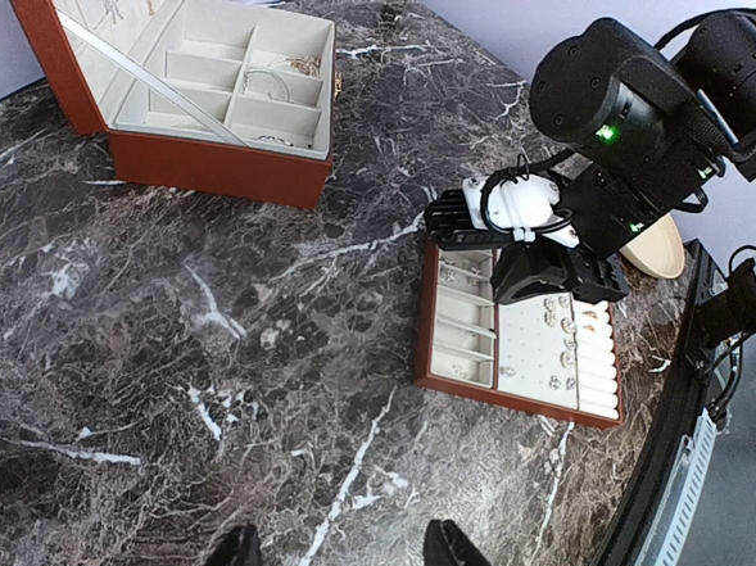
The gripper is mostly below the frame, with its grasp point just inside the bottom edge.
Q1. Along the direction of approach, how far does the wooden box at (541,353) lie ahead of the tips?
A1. 23.7 centimetres.

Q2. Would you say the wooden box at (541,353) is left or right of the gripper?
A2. Right.

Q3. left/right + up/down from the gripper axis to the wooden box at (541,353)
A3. Right 17.0 centimetres, down 8.6 centimetres.

